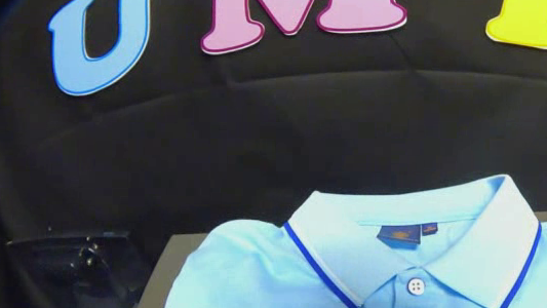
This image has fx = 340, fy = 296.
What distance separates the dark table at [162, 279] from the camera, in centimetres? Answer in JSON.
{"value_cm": 28}
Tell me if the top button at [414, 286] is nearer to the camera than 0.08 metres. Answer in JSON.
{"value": false}
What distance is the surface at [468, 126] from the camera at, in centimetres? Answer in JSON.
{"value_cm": 65}
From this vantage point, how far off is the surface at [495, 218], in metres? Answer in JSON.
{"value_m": 0.18}
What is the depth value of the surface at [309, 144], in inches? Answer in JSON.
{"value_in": 29}
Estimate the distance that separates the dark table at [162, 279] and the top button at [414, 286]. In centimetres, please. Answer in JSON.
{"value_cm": 23}
